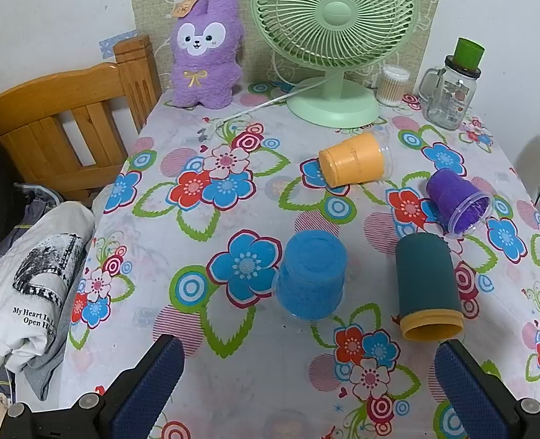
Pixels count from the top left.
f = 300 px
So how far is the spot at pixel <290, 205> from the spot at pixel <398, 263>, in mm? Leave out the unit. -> 156
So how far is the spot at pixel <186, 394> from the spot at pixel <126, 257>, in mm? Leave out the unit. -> 184
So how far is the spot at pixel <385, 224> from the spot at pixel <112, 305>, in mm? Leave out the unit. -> 351
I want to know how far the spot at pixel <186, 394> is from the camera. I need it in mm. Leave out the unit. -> 250
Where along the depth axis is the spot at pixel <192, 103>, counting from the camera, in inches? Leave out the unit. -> 21.3
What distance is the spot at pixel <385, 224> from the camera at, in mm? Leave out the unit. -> 368
